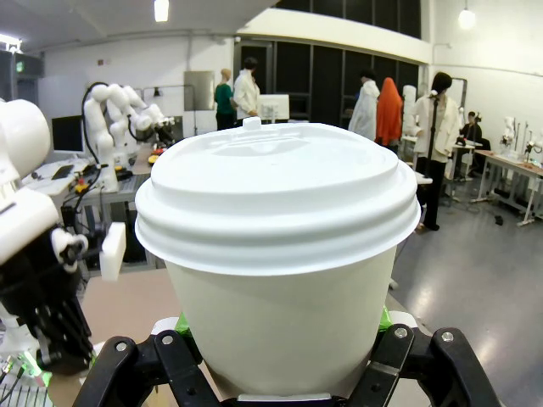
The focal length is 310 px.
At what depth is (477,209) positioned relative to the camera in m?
3.884

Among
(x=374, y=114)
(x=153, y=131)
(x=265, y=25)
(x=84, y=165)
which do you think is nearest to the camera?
(x=153, y=131)

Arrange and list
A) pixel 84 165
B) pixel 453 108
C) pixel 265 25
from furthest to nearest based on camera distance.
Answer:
pixel 265 25, pixel 453 108, pixel 84 165

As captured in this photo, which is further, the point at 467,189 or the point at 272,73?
the point at 272,73

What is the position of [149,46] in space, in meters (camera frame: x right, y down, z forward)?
(-2.414, -3.252, 5.249)

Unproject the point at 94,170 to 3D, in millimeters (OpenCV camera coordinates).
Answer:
(-1466, -329, 2276)

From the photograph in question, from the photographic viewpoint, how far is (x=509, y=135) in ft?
12.222

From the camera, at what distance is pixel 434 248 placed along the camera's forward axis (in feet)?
9.310

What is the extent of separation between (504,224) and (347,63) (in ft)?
16.231

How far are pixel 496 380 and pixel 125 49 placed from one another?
23.164 feet

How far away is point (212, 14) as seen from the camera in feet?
13.860

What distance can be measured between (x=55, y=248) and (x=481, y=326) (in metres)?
2.390

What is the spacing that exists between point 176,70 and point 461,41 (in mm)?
6531

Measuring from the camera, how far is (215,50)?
5.715 meters

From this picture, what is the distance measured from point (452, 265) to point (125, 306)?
2.754 metres

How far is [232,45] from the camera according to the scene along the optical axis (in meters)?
5.775

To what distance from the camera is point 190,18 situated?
435.4 centimetres

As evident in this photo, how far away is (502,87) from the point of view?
4.825 m

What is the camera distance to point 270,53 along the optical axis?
5.977 meters

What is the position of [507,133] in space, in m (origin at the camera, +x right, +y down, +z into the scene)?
(3.706, -1.193, 3.745)

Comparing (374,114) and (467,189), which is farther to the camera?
(467,189)

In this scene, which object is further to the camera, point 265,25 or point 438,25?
point 438,25

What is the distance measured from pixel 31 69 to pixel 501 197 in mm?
8594
